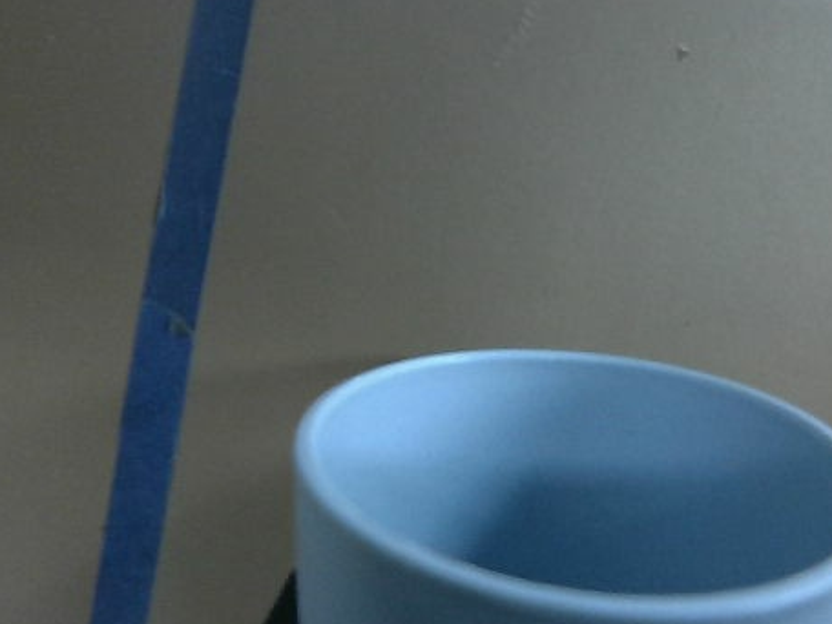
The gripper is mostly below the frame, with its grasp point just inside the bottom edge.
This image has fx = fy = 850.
what move, relative to the hand itself, reaches the cup
0.1 cm right, then 0.9 cm up, then 0.5 cm forward

